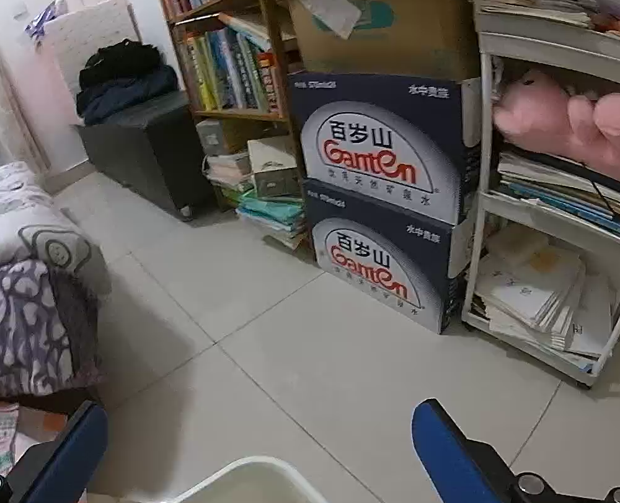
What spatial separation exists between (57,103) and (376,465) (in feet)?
8.24

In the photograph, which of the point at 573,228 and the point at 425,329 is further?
the point at 425,329

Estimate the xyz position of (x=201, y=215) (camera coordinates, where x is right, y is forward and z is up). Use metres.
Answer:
(-0.381, 1.316, 0.134)

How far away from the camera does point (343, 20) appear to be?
0.56m

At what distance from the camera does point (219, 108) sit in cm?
104.9

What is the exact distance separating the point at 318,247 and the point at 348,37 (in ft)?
1.62

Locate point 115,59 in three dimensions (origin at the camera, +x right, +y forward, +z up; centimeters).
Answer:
(-90.2, 153.1, 97.8)

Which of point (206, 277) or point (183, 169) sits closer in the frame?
point (206, 277)

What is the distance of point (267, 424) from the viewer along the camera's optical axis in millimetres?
606

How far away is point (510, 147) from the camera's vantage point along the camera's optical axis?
1.797 ft

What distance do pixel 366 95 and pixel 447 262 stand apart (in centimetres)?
31.1

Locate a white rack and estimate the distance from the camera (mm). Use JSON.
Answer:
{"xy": [573, 206], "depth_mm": 449}

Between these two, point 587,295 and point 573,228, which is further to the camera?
point 587,295

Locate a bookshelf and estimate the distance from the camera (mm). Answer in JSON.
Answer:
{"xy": [225, 51], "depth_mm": 913}

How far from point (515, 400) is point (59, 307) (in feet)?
2.59

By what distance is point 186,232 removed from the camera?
122.7 cm

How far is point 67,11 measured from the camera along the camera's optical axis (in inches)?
57.04

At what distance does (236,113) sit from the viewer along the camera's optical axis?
3.104 feet

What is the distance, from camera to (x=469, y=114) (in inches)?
19.78
